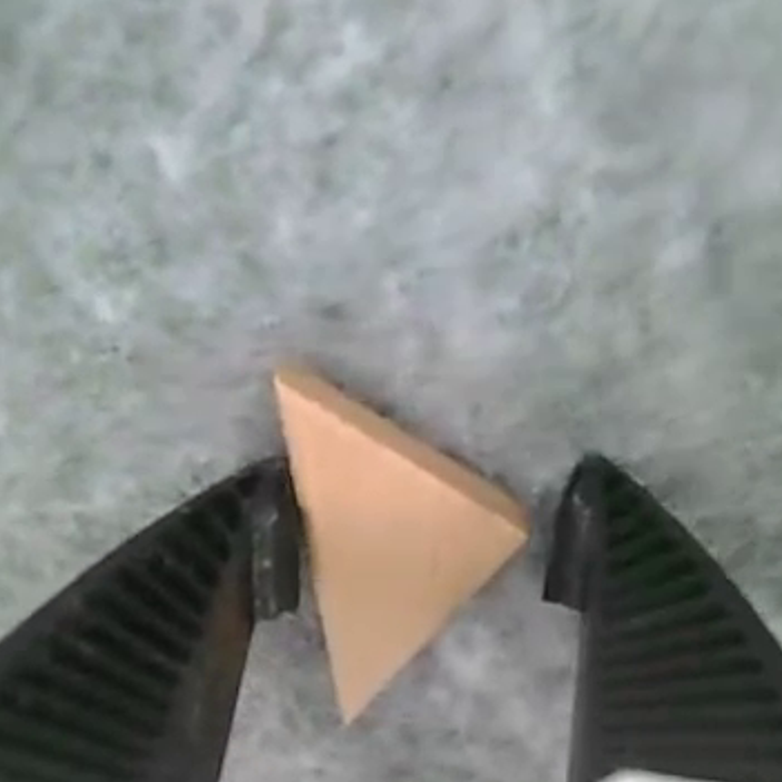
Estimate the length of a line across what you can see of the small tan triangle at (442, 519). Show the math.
Actual size ≈ 2.5 cm
Endpoints: (308, 547), (517, 505)
Size in pixels = √((517 − 308)² + (547 − 505)²) = 213 px
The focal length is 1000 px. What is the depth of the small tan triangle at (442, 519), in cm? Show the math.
Distance from the camera = focal length × actual size / size in pixels = 1000 × 2.5 / 213 = 11.7 cm
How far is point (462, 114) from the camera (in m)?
0.100
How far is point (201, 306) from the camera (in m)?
0.109
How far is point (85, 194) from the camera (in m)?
0.103
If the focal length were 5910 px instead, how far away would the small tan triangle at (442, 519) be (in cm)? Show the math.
Distance from the camera = focal length × actual size / size in pixels = 5910 × 2.5 / 213 = 69.4 cm
